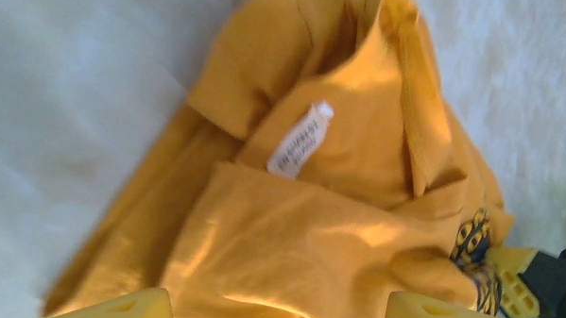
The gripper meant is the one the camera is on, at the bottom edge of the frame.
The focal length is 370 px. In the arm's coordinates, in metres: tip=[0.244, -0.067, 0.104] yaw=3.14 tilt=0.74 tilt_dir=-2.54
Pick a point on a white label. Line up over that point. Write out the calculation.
White label: at (305, 137)
Spot straight below the gripper: (175, 249)
Error right in the image ≈ 0.067 m
Error up in the image ≈ 0.047 m
Image right, in the arm's axes = (cos(yaw), sin(yaw)) = (cos(3.14), sin(3.14)) = (-1.000, 0.002)
Image up, in the arm's axes = (-sin(yaw), cos(yaw)) = (-0.002, -1.000)
Move = error right × image right + error up × image up = 0.067 × (-1.000, 0.002) + 0.047 × (-0.002, -1.000) = (-0.067, -0.047) m
Target = tip + move = (0.244, -0.067) + (-0.067, -0.047) = (0.177, -0.114) m
Distance to move = √((-0.067)² + (-0.047)²) = 0.082 m
Lined up before moving (within 0.02 m)? 0.082 ≥ 0.02, so no
